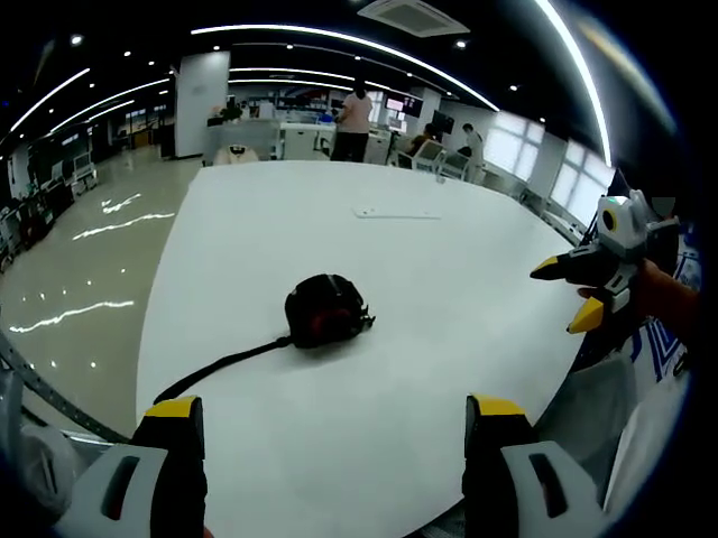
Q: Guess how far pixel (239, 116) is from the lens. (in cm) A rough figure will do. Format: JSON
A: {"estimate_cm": 269}
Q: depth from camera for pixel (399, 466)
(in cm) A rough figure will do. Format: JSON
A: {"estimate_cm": 19}
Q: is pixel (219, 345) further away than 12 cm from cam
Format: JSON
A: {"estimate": true}
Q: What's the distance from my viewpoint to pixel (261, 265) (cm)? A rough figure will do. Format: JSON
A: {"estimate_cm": 38}
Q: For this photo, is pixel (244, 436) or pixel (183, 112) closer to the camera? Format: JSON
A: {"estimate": "pixel (244, 436)"}
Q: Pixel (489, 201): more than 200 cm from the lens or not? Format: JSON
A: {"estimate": false}
